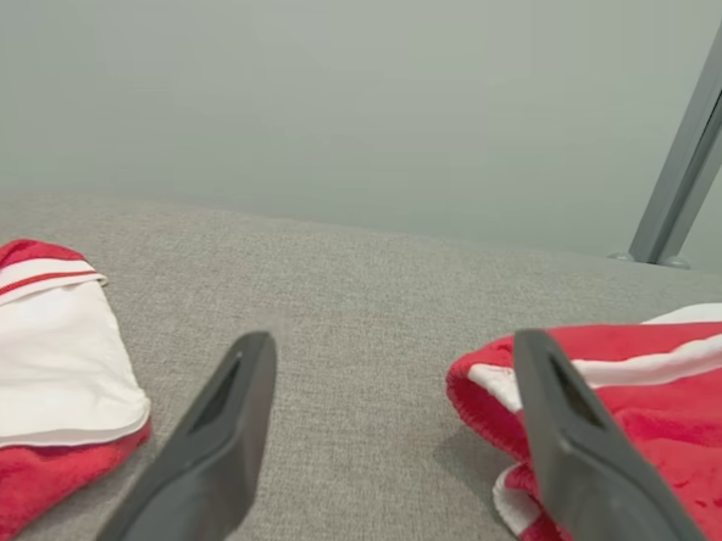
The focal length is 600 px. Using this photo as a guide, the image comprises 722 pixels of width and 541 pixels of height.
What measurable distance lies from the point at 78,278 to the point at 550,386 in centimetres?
25.8

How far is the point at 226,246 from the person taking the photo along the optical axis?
1.172 feet

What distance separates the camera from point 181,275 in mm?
317

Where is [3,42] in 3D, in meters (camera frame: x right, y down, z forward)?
(-0.356, -0.228, 0.633)

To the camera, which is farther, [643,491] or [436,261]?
[436,261]

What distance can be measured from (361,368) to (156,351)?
0.086 meters

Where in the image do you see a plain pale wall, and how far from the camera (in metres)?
(238, 23), 0.611 metres

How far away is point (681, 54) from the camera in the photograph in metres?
0.592

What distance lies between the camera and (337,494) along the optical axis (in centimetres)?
19.9

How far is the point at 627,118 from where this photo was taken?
629 millimetres

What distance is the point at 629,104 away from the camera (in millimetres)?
621

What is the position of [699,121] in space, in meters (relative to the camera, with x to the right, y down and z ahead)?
(0.365, -0.162, 0.625)

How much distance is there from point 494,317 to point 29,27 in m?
0.570

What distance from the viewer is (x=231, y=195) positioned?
703mm

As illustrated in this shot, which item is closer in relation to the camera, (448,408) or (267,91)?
(448,408)

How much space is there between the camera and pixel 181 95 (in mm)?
649

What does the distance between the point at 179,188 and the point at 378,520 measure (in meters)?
0.578

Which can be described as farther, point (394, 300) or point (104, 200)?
point (104, 200)
